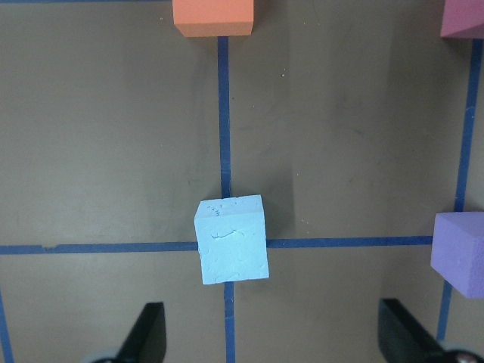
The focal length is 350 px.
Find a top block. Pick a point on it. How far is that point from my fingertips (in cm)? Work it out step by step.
Where the fingertips would meet: pixel (269, 308), depth ≈ 16.0 cm
Top block: pixel (199, 18), depth ≈ 26.0 cm
Ahead = object depth - fingertip depth = 26.0 - 16.0 = 10.0 cm
Right of the fingertips ≈ -4.5 cm
Down from the fingertips ≈ -17.8 cm
Total distance = sqrt(ahead^2 + right^2 + down^2) = sqrt(10.0^2 + (-4.5)^2 + (-17.8)^2) = 20.9 cm
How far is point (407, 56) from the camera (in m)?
0.32
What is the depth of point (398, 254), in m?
0.37
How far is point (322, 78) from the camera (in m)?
0.33
